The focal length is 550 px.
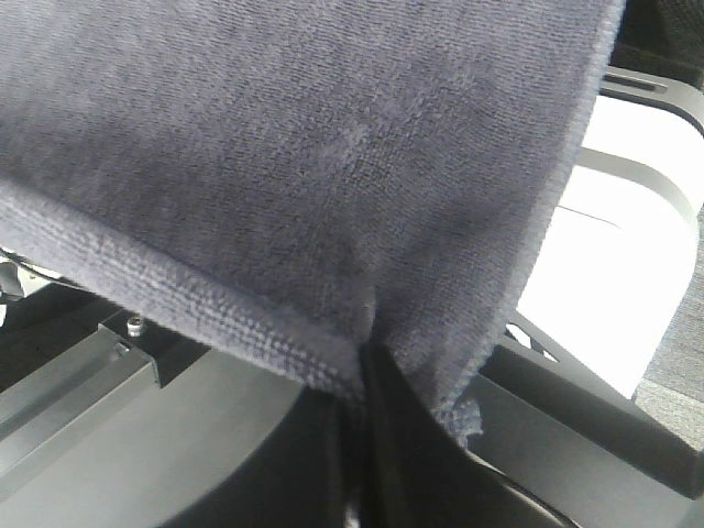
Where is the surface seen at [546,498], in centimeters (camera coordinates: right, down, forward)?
(8.9, 11.7, 25.7)

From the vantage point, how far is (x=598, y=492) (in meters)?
0.24

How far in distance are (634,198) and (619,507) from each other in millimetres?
231

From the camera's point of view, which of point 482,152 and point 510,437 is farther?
point 510,437

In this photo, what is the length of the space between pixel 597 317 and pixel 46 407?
381 mm

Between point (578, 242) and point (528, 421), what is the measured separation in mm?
200

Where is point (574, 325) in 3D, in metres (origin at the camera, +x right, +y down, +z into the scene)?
(0.180, 0.065, 0.449)

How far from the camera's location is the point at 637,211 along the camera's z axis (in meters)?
0.39

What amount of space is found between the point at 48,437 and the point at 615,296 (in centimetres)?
38.3

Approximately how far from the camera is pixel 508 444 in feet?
0.88

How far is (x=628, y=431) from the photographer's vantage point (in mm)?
239

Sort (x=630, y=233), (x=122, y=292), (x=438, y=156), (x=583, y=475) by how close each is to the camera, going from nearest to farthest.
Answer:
(x=122, y=292)
(x=438, y=156)
(x=583, y=475)
(x=630, y=233)

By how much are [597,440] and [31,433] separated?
25.7 centimetres

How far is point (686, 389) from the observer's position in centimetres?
112.8

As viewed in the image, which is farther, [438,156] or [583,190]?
[583,190]

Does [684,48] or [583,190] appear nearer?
[684,48]

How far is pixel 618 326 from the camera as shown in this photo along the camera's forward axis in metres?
0.43

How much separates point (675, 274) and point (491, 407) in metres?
0.22

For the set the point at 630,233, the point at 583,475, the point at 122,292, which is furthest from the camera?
the point at 630,233

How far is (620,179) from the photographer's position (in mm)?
392

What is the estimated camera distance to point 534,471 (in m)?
0.26

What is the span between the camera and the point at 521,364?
27.9cm

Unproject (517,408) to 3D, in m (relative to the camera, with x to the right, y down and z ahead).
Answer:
(0.079, 0.078, 0.263)
